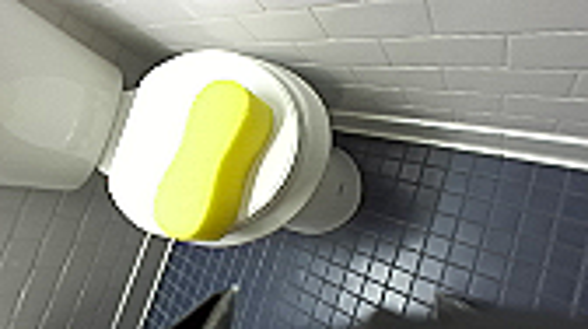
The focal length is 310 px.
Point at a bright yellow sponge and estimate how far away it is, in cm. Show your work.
Location: (211, 159)
Edges: (184, 238), (245, 89)
Size in pixels = √((245 - 184)² + (238 - 89)²) = 161 px
True size ≈ 21.7 cm
Depth = focal length × true size / size in pixels = 310 × 21.7 / 161 = 41.8 cm
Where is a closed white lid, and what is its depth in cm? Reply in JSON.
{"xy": [152, 120], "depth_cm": 64.1}
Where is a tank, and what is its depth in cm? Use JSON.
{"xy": [54, 113], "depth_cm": 66.6}
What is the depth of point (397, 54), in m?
0.47
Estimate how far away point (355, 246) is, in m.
0.80
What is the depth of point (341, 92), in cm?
68.1
